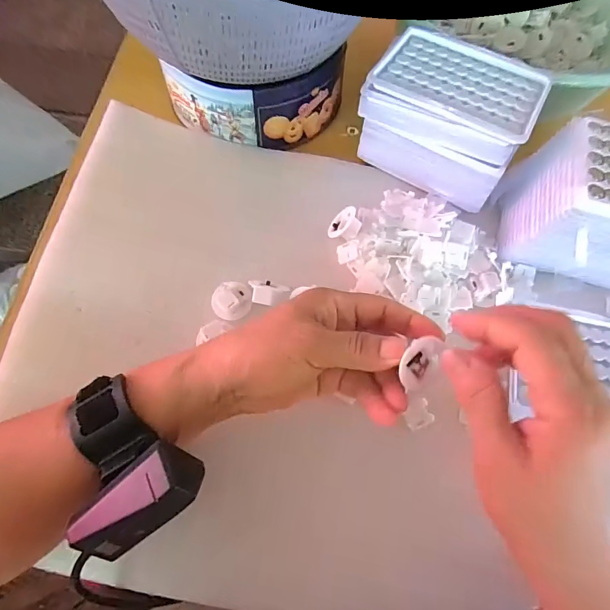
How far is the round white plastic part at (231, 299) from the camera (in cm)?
32.0
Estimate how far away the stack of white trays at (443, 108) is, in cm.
35.6
